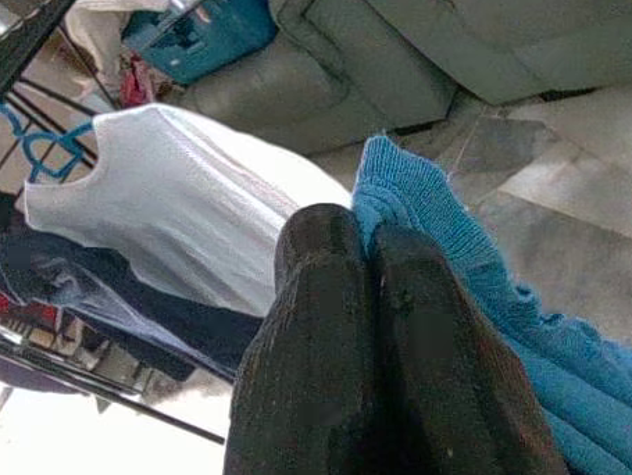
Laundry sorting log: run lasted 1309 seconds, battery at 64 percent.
The point at (104, 331) is how far from the camera (centimetres)?
=> Approx. 75.0cm.
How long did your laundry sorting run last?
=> 1309 seconds
camera distance: the point at (182, 188) less than the point at (67, 374)?
=> Yes.
Is the blue cloth at (528, 342) or the point at (460, 70) the nearer one?
=> The blue cloth at (528, 342).
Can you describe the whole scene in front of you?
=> Two dark gripper fingers point into a room with a pale tiled floor, with a blue ribbed knit item beside them. On the left, a white garment and dark clothes hang on a black metal rack with a blue hanger. Grey-green upholstered furniture and a teal container are in the background.
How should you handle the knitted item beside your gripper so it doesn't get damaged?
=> Grip gently, avoid snagging the knit
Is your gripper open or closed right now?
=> Closed
Is the point at (272, 324) nearer the camera than the point at (599, 74) is?
=> Yes.
